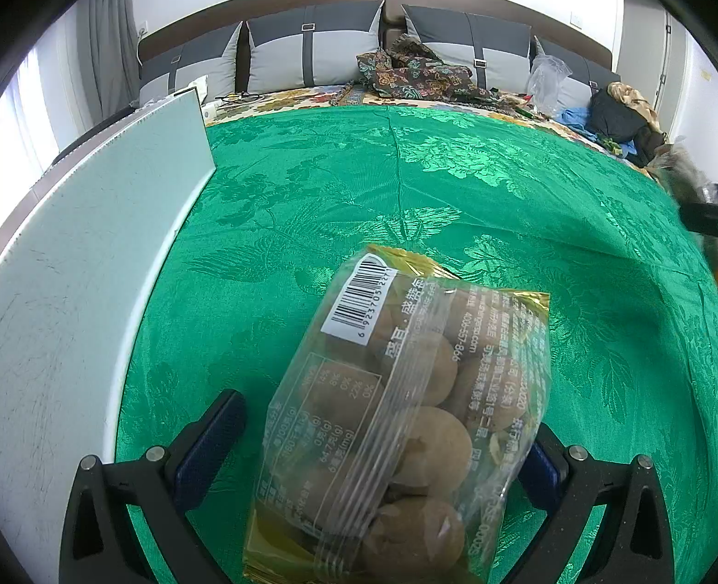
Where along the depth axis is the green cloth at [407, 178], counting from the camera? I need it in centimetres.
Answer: 22.2
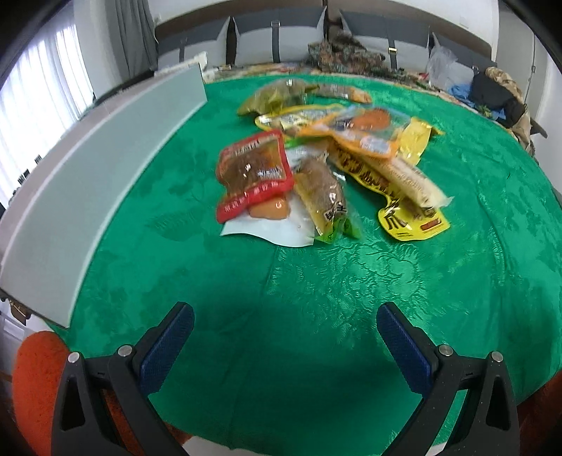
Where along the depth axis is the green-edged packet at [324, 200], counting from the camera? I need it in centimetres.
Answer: 16.1
